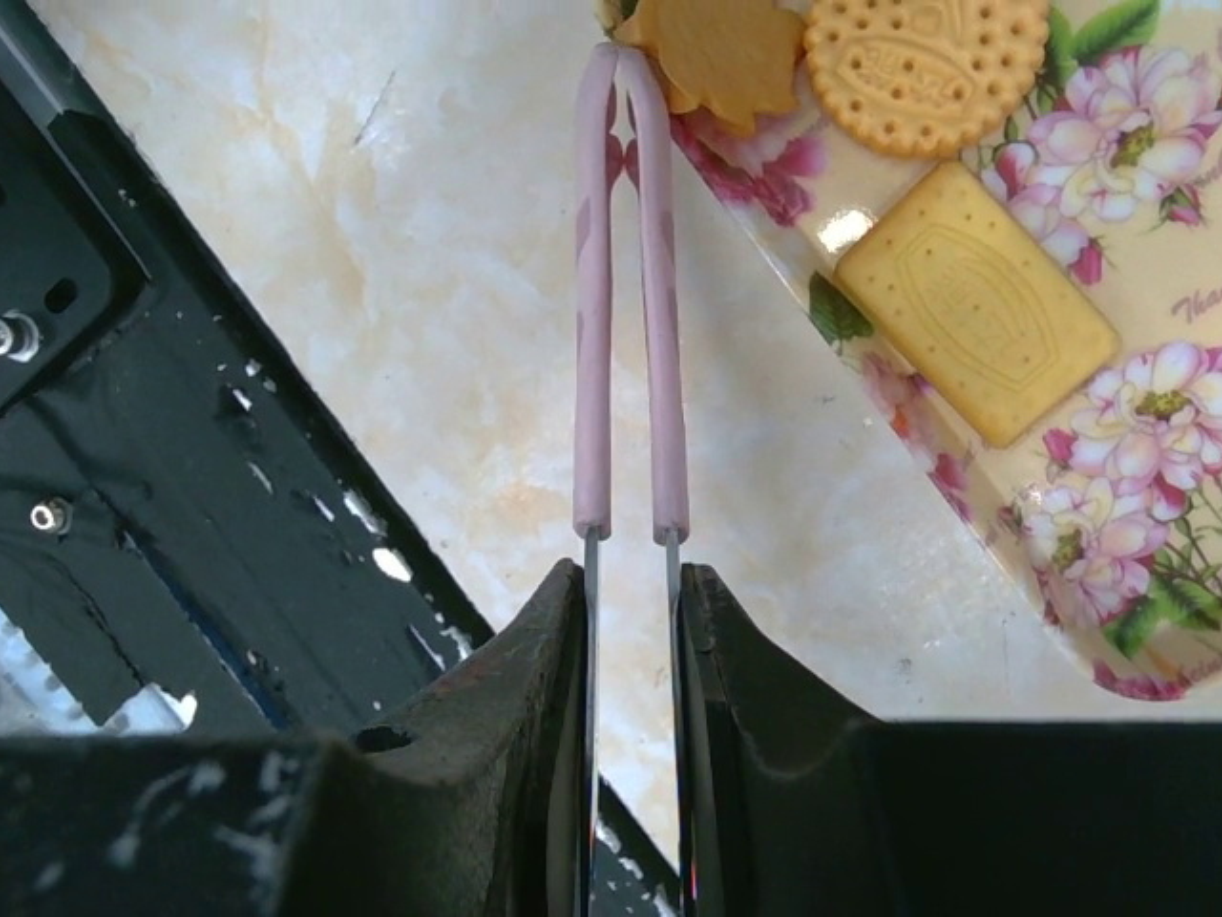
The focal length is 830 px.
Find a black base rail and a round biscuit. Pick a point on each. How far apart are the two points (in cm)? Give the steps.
Black base rail: at (84, 344), depth ≈ 22.1 cm
Round biscuit: at (925, 67), depth ≈ 16.8 cm
Offset in the image plane ≈ 21.6 cm
Depth offset = 22.1 - 16.8 = 5.3 cm
Straight-line distance = √(offset in the image plane² + depth offset²) = √(21.6² + 5.3²) = 22.2 cm
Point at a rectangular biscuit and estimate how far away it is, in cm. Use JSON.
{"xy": [978, 302], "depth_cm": 17.7}
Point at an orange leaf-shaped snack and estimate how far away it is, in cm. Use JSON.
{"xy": [724, 54], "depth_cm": 17.1}
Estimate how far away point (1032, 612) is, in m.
0.198
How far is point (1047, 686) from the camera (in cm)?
20.2
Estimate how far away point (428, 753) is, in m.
0.067
